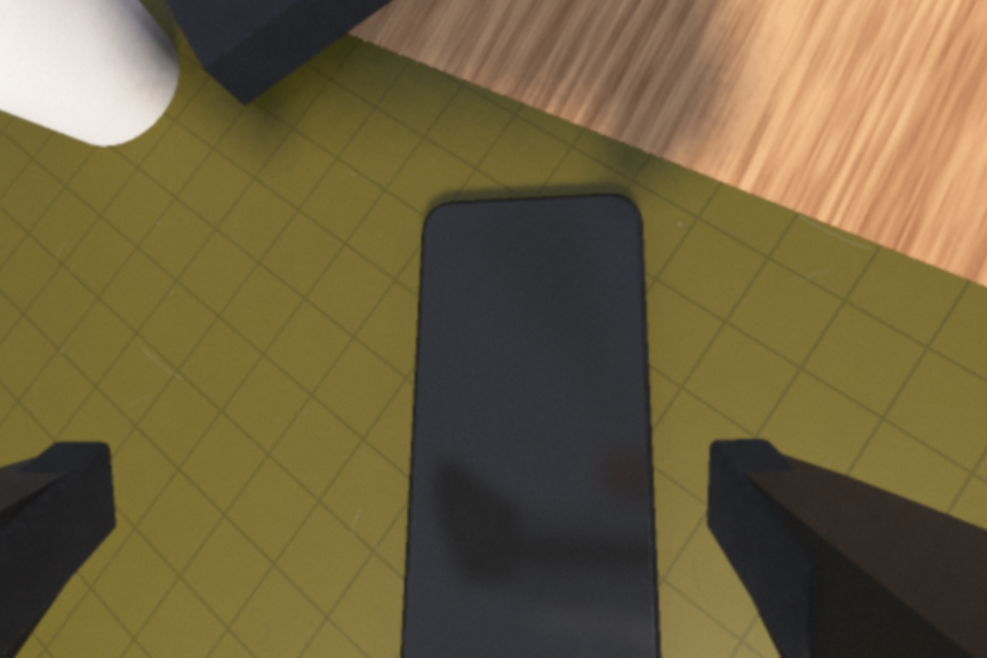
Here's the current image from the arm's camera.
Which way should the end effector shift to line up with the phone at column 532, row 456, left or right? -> right
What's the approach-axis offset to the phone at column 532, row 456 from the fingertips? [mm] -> 91
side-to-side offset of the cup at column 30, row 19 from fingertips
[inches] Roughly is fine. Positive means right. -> -5
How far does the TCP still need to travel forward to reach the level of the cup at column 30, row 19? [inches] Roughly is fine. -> 5
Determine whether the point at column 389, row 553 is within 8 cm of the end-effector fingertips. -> no
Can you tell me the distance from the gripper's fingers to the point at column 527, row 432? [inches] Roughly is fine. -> 4
